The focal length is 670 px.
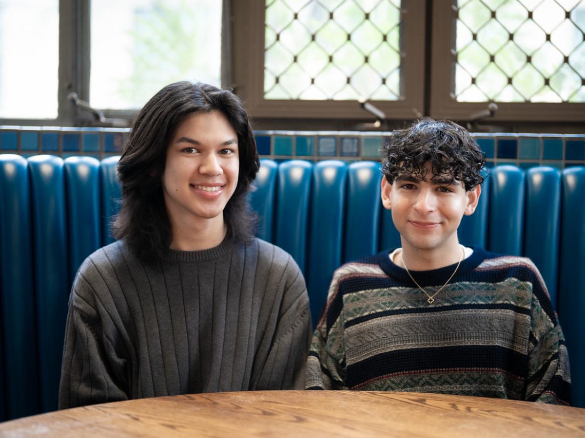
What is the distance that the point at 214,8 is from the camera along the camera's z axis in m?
2.51

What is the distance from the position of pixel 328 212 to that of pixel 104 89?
1110 mm

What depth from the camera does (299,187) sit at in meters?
2.02

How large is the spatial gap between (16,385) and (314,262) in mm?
959

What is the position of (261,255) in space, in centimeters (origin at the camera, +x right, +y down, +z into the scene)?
(-8, 10, 180)

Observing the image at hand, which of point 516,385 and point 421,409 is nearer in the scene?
point 421,409

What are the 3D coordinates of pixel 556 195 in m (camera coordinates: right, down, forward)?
(0.77, -0.07, 1.92)

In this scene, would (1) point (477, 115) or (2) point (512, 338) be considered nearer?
(2) point (512, 338)

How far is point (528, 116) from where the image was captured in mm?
2327

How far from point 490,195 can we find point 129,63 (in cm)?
144

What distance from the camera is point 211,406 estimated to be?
1.13 metres

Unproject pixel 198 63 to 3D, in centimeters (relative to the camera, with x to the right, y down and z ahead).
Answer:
(-35, -59, 253)

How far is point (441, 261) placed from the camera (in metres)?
1.66

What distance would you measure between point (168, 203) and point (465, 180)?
2.50 feet

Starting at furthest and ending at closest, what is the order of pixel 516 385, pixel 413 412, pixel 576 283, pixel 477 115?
1. pixel 477 115
2. pixel 576 283
3. pixel 516 385
4. pixel 413 412

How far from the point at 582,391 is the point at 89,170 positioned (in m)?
1.60

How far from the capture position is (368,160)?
2258mm

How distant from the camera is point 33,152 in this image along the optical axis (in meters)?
2.35

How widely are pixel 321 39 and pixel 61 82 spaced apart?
100 cm

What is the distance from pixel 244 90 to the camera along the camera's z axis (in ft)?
8.14

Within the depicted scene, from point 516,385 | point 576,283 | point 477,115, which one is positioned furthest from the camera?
point 477,115

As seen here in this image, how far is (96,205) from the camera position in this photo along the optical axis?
6.79 feet

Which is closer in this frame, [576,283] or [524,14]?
[576,283]
